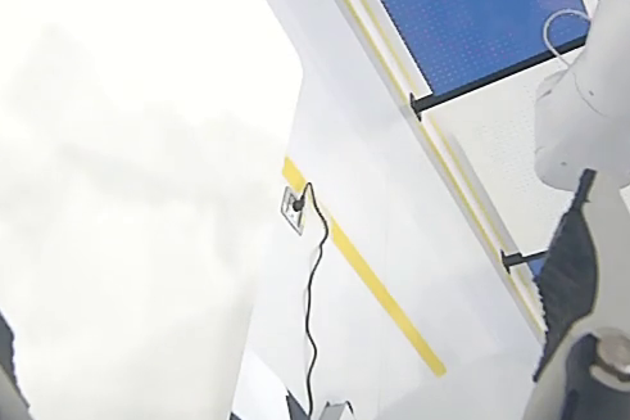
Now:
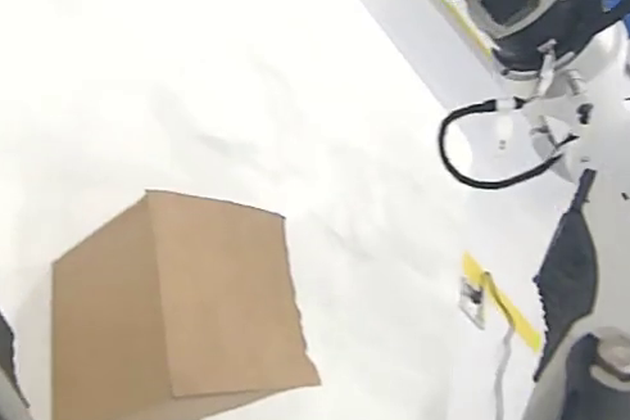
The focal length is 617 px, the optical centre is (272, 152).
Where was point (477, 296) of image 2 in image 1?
[299, 204]
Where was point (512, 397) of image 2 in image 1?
[322, 296]
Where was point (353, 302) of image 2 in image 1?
[178, 205]
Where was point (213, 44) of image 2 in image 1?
out of view
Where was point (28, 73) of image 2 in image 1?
out of view
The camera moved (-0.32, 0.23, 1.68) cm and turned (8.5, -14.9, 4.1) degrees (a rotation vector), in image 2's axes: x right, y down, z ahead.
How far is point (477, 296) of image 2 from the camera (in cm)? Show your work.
In image 1: (299, 204)
Lens distortion: small
Corrected for the turn = (299, 204) rotated by (-8.5, 14.9, -4.1) degrees = (476, 295)
Disparity in x = 476 - 477 = -1 px, too small to triangulate
Estimated depth ≈ 184.1 cm
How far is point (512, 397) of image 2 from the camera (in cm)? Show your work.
In image 1: (322, 296)
Lens distortion: small
Corrected for the turn = (322, 296) rotated by (-8.5, 14.9, -4.1) degrees = (513, 399)
Disparity in y = 399 - 397 = 2 px, too small to triangulate
Estimated depth ≈ 169.2 cm
